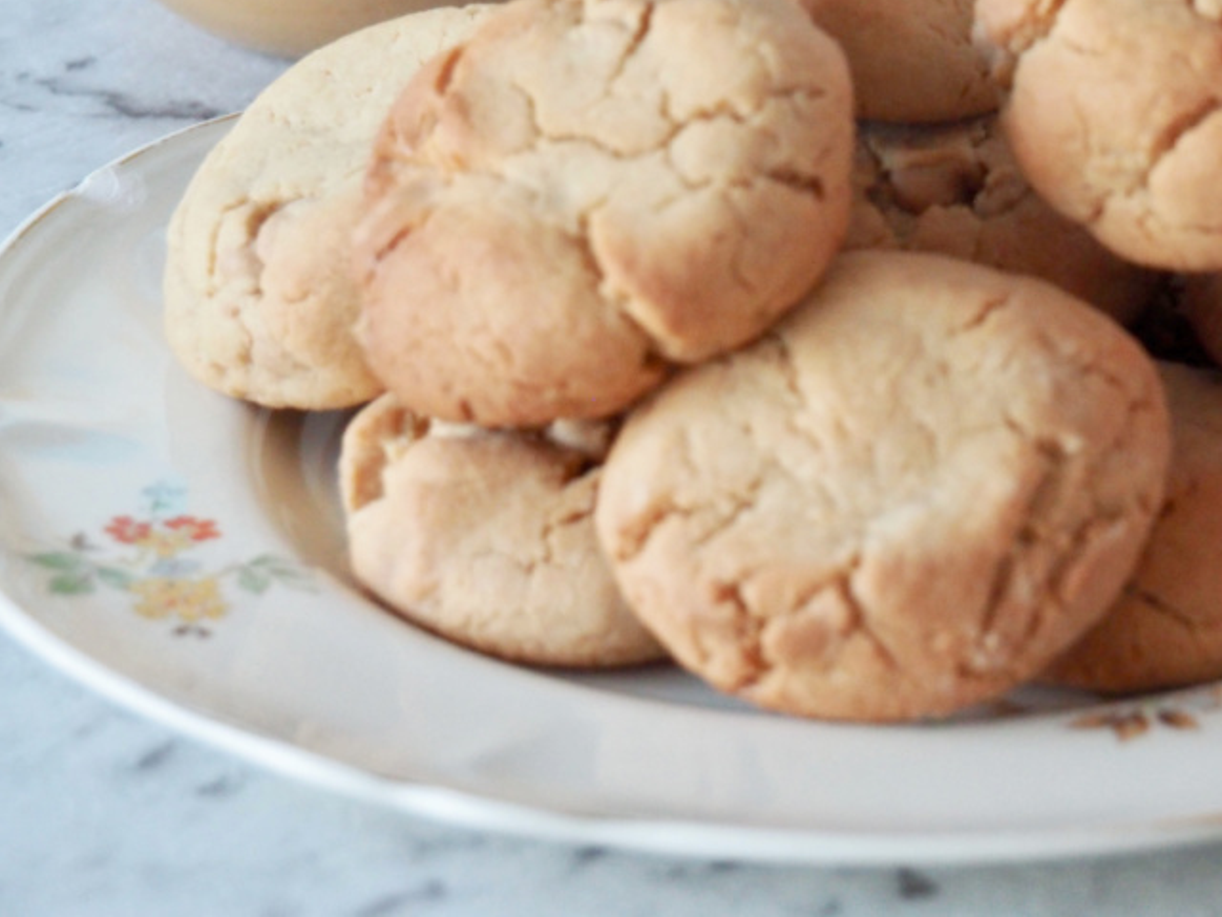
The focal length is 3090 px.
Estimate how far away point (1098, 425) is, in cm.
33.7
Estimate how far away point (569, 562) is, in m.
0.354
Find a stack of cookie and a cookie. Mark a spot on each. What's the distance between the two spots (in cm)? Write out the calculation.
Stack of cookie: at (877, 279), depth ≈ 35.1 cm
Cookie: at (888, 491), depth ≈ 33.3 cm
Gap in the image plane ≈ 2.2 cm
Depth gap = 35.1 − 33.3 = 1.8 cm
Straight-line distance = √(gap in the image plane² + depth gap²) = √(2.2² + 1.8²) = 2.8 cm
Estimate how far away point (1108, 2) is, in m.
0.353
